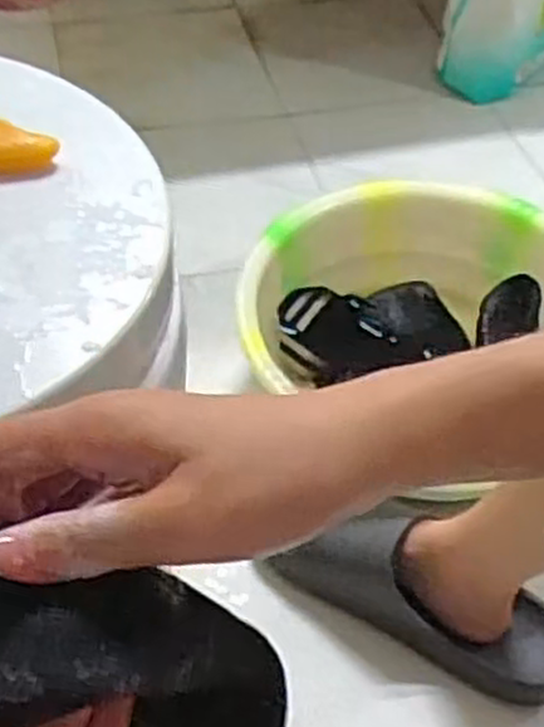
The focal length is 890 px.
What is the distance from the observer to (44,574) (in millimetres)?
241

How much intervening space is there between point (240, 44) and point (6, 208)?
889mm

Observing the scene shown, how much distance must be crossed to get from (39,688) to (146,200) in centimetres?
29.7

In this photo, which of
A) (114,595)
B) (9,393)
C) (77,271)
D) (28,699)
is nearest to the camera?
(28,699)

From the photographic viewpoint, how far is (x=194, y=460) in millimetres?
246

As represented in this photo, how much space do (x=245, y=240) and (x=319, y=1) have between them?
0.504 metres

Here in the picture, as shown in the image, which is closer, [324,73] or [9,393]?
[9,393]

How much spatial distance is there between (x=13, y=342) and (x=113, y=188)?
0.378 ft

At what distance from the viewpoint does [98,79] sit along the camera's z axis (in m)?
1.162

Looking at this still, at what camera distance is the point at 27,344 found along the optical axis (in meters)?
0.402

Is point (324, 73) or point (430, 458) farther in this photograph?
point (324, 73)

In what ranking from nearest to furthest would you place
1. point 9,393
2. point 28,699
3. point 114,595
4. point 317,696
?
point 28,699 → point 114,595 → point 9,393 → point 317,696

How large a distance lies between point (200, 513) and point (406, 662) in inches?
22.11

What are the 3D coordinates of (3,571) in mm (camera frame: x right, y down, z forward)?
(-73, 56, 236)

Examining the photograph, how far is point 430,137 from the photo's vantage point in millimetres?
1224

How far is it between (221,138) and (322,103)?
14.5 centimetres

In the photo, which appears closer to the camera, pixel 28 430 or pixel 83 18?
pixel 28 430

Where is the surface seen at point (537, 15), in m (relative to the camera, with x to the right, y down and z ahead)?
(0.351, -0.462, 1.227)

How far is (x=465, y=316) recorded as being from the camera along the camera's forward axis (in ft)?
3.179

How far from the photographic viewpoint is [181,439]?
0.820 ft

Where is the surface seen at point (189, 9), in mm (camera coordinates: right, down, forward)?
(-116, -487, 1244)

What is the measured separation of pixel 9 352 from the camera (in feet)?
1.303

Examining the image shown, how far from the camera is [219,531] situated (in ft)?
0.796
